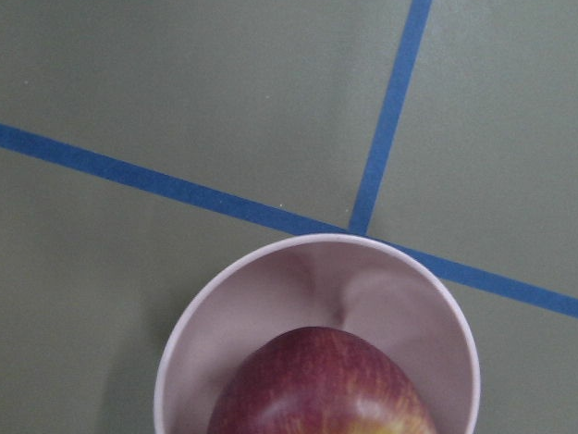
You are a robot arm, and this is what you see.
The depth of point (309, 52) is 8.1 inches.
The depth of point (299, 44) is 8.0 inches.
The depth of point (378, 166) is 8.4 inches.
The depth of point (427, 48) is 8.4 inches.
The depth of point (299, 184) is 8.2 inches.
The depth of point (335, 304) is 8.1 inches.
Point (378, 301) sits 7.6 inches from the camera.
